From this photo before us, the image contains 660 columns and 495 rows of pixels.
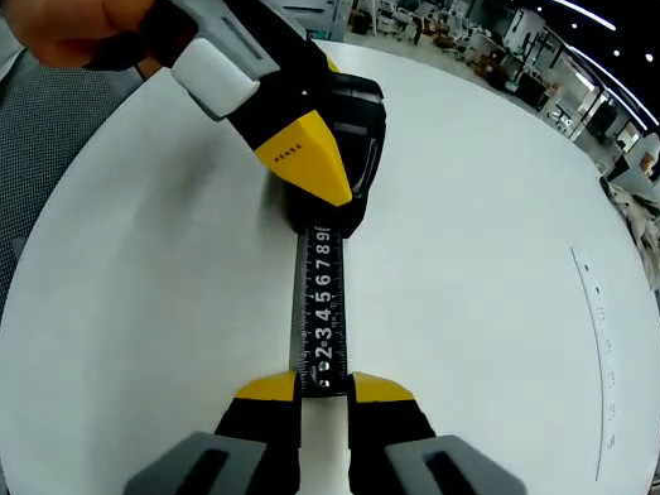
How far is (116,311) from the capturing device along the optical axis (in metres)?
0.120

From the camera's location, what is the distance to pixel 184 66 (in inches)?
2.64

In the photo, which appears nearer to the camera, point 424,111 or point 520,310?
point 520,310

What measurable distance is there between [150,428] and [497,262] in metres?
0.267

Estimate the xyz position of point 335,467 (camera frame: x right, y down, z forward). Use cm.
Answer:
(0.3, 11.3, 10.3)

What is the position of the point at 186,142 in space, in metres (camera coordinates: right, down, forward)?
(-0.128, -0.094, 0.200)

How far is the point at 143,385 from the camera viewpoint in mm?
104

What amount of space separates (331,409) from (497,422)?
116mm

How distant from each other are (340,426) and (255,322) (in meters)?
0.072

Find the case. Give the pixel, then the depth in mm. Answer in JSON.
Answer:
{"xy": [342, 145], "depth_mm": 123}

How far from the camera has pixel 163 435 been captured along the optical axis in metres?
0.093

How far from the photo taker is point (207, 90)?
0.076 meters

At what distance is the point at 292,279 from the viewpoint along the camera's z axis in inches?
6.04

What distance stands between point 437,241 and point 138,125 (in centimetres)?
30.7

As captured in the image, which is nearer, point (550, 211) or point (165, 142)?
point (165, 142)

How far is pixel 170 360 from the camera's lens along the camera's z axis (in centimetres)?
11.5

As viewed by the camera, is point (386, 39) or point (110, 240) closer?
point (110, 240)

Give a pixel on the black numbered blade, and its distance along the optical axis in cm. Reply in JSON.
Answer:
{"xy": [322, 307], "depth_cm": 13.2}

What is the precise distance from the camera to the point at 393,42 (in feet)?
9.817
